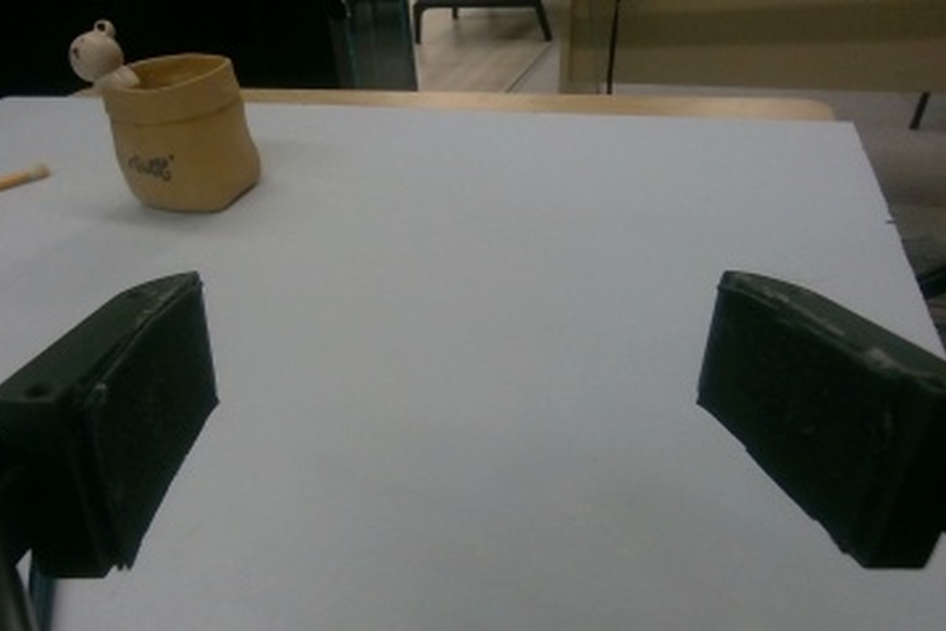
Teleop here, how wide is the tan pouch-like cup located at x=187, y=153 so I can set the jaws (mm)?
78 millimetres.

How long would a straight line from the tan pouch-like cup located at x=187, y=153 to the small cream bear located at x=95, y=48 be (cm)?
7 centimetres.

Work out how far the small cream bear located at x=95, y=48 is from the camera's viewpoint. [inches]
12 inches.

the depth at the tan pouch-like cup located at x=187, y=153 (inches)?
13 inches.

